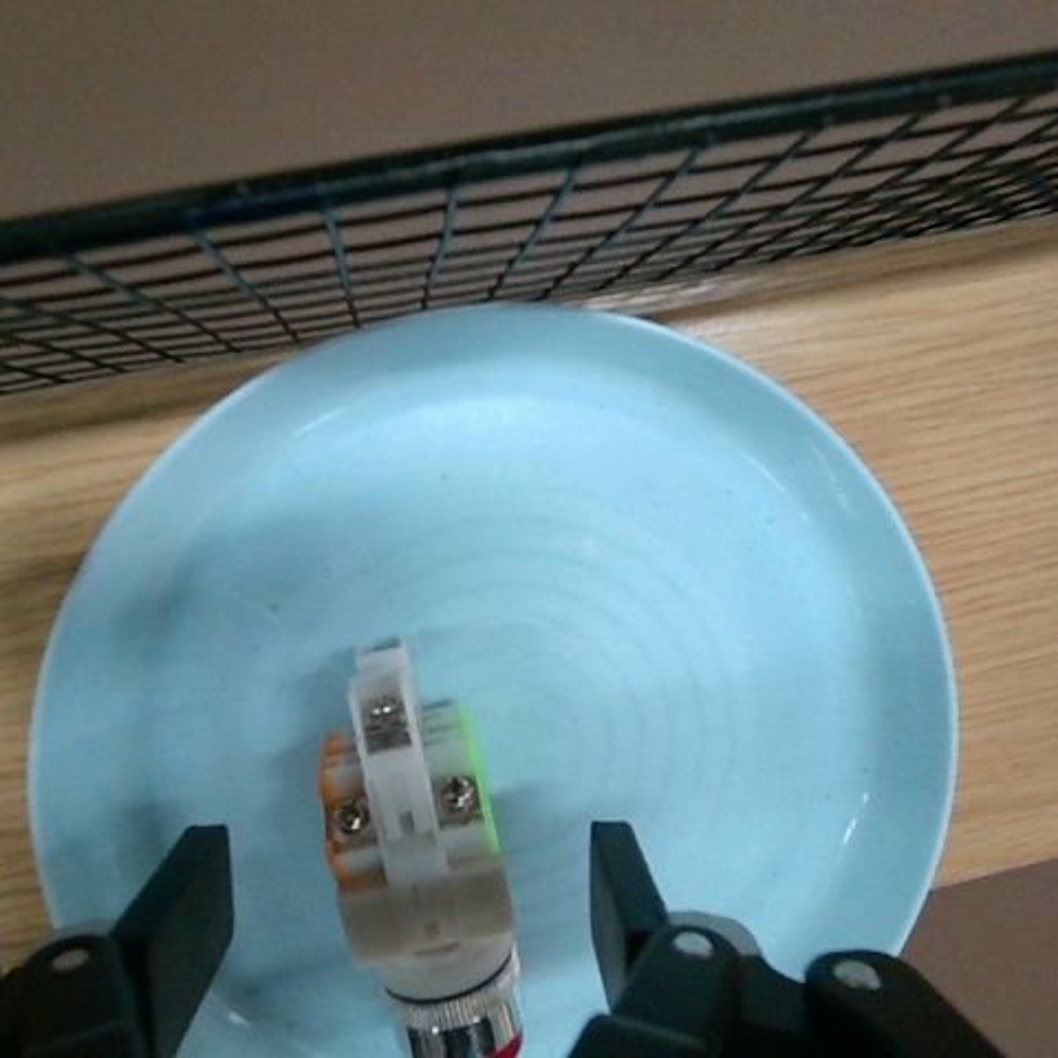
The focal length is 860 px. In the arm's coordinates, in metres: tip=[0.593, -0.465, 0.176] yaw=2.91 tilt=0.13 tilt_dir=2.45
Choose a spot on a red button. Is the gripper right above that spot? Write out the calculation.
Red button: pixel (413, 827)
Where the gripper would land: (411, 861)
Gap right in the picture ≈ 0.000 m
Gap up in the picture ≈ 0.011 m
Picture right, in the arm's axes = (cos(yaw), sin(yaw)) = (cos(2.91), sin(2.91)) = (-0.973, 0.230)
Picture up, in the arm's axes = (-sin(yaw), cos(yaw)) = (-0.230, -0.973)
Move = gap right × picture right + gap up × picture up = 0.000 × (-0.973, 0.230) + 0.011 × (-0.230, -0.973) = (-0.003, -0.011) m
Target = tip + move = (0.593, -0.465) + (-0.003, -0.011) = (0.590, -0.476) m
Length of the move = √((-0.003)² + (-0.011)²) = 0.011 m
Lined up (within 0.02 m)? 0.011 < 0.02, so yes
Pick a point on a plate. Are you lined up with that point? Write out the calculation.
Plate: pixel (638, 549)
Where the gripper would land: (411, 861)
Gap right in the picture ≈ 0.051 m
Gap up in the picture ≈ 0.056 m
Picture right, in the arm's axes = (cos(yaw), sin(yaw)) = (cos(2.91), sin(2.91)) = (-0.973, 0.230)
Picture up, in the arm's axes = (-sin(yaw), cos(yaw)) = (-0.230, -0.973)
Move = gap right × picture right + gap up × picture up = 0.051 × (-0.973, 0.230) + 0.056 × (-0.230, -0.973) = (-0.063, -0.043) m
Target = tip + move = (0.593, -0.465) + (-0.063, -0.043) = (0.530, -0.508) m
Length of the move = √((-0.063)² + (-0.043)²) = 0.076 m
Lined up (within 0.02 m)? 0.076 ≥ 0.02, so no
